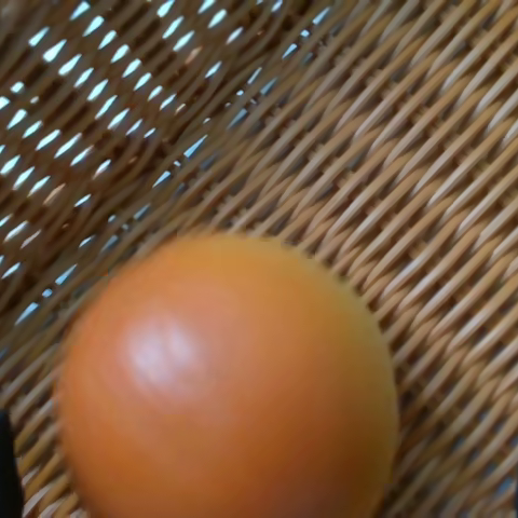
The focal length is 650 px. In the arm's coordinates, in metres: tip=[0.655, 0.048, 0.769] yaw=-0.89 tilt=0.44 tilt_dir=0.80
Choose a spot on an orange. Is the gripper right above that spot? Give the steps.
Orange: at (223, 378)
Going straight down, the gripper lands at: (269, 430)
Gap right in the image ≈ -0.007 m
Gap up in the image ≈ 0.010 m
Image right, in the arm's axes = (cos(yaw), sin(yaw)) = (cos(-0.89), sin(-0.89)) = (0.629, -0.777)
Image up, in the arm's axes = (-sin(yaw), cos(yaw)) = (0.777, 0.629)
Move = gap right × image right + gap up × image up = -0.007 × (0.629, -0.777) + 0.010 × (0.777, 0.629) = (0.003, 0.012) m
Goal = tip + move = (0.655, 0.048) + (0.003, 0.012) = (0.658, 0.060) m
Length of the move = √(0.003² + 0.012²) = 0.012 m
Lined up (within 0.02 m)? 0.012 < 0.02, so yes
